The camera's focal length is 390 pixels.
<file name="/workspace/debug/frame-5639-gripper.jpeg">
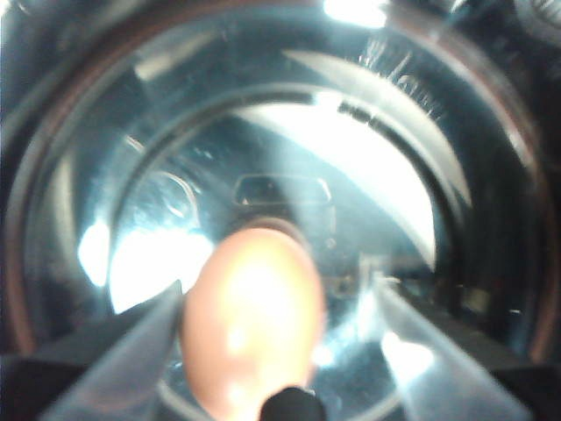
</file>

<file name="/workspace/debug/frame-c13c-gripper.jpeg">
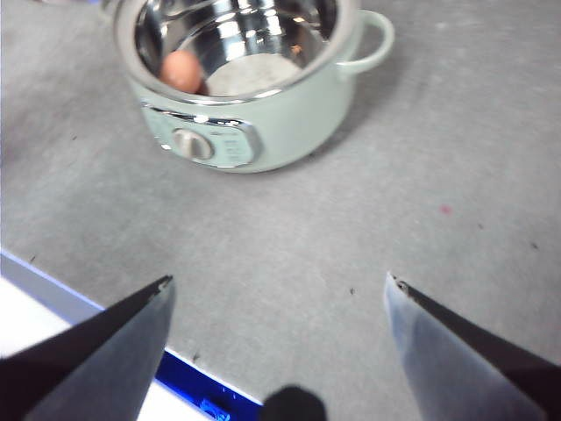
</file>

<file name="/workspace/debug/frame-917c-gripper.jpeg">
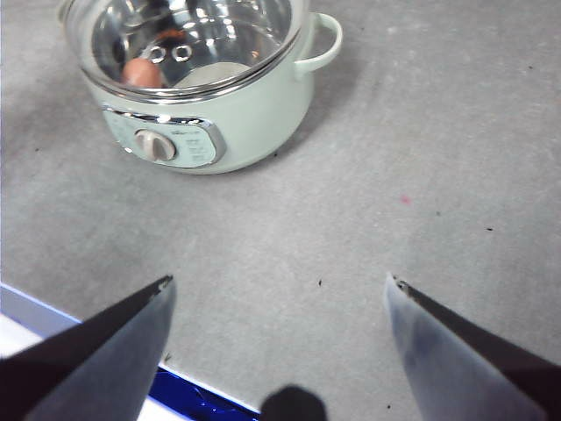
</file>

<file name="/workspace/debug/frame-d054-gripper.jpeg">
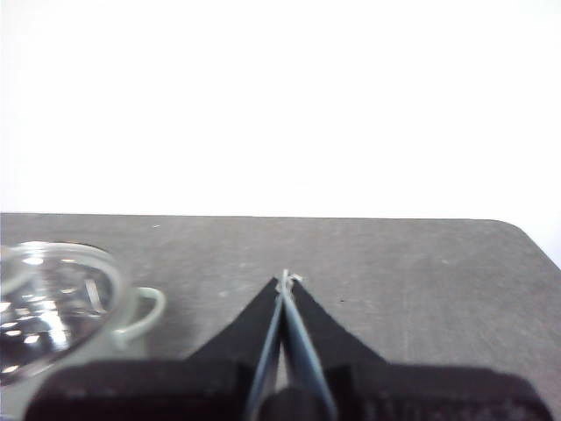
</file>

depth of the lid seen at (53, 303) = 46.8 centimetres
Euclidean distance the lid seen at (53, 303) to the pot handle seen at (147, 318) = 16.1 centimetres
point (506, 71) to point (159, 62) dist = 61.6 centimetres
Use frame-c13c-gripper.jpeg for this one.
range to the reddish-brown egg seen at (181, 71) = 41.6 centimetres
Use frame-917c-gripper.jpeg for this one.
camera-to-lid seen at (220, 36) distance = 48.4 centimetres
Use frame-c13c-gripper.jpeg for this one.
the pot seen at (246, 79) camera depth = 47.1 centimetres
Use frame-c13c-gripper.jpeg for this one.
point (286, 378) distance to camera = 36.0 centimetres
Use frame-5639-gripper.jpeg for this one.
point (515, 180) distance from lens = 13.1 centimetres
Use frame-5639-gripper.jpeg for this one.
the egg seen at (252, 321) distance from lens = 9.8 centimetres
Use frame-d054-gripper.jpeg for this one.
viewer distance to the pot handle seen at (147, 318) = 38.8 centimetres
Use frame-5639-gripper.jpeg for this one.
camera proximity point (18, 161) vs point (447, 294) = point (18, 161)
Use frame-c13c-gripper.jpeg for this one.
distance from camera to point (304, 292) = 39.2 centimetres
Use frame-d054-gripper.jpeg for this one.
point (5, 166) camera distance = 83.4 centimetres
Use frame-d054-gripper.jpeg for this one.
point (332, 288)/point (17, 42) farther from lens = point (17, 42)
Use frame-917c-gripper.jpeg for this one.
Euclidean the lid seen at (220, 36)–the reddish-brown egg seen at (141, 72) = 11.6 centimetres
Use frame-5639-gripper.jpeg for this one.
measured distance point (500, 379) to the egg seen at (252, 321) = 5.4 centimetres
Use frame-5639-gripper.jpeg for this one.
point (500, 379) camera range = 7.1 centimetres
